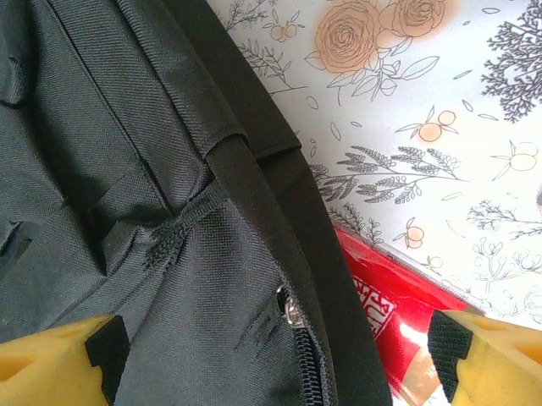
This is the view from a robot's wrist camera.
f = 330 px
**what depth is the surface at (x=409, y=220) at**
Depth: 19.9 cm.

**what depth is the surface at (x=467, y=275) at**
Depth: 18.9 cm.

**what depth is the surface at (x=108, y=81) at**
Depth: 17.0 cm.

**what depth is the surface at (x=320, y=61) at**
Depth: 21.1 cm.

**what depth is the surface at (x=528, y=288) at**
Depth: 17.6 cm.

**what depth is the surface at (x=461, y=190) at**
Depth: 18.5 cm.

